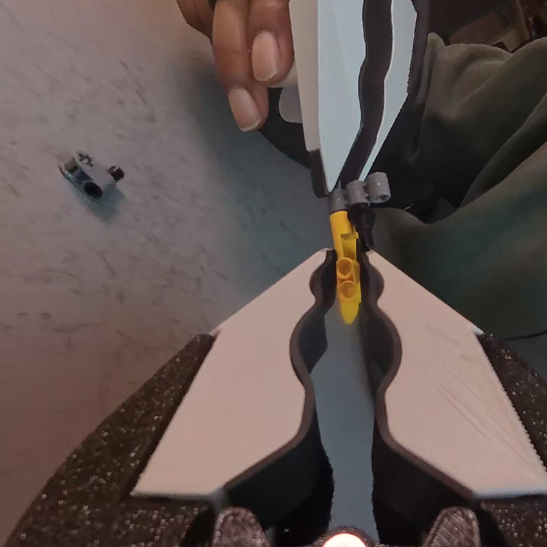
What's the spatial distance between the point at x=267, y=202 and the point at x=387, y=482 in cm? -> about 20.0 cm
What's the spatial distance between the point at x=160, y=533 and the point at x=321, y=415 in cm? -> about 14.6 cm
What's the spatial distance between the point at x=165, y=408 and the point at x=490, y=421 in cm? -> about 5.8 cm
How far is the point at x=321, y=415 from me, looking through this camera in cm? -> about 19.8 cm
